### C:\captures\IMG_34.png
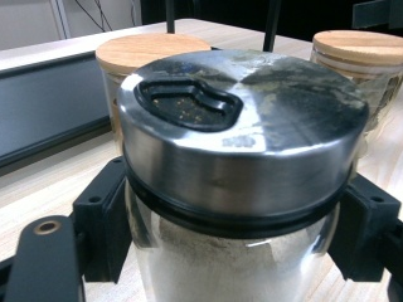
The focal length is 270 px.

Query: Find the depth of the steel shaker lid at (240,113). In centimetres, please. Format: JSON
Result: {"result_cm": 6.6}
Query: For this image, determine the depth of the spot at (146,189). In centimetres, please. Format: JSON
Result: {"result_cm": 6.8}
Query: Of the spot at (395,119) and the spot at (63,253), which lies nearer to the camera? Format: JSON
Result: {"result": "spot at (63,253)"}
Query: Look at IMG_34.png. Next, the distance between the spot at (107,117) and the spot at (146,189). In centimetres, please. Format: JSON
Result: {"result_cm": 25.4}
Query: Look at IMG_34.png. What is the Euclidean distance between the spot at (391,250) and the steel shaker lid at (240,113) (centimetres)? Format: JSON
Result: {"result_cm": 5.4}
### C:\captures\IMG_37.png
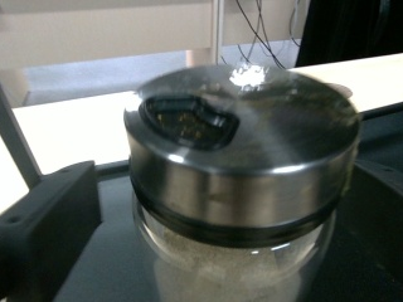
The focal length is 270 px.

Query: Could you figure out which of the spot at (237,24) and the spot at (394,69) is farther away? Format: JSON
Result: {"result": "spot at (237,24)"}
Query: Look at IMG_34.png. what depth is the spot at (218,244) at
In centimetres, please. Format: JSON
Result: {"result_cm": 6.7}
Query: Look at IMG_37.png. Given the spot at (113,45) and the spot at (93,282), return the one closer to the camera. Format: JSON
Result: {"result": "spot at (93,282)"}
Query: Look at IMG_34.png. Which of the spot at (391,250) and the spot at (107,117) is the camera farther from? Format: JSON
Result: {"result": "spot at (107,117)"}
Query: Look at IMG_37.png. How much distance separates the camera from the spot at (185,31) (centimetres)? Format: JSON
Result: {"result_cm": 155.4}
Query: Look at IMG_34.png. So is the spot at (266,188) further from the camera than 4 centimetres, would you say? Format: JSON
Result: {"result": true}
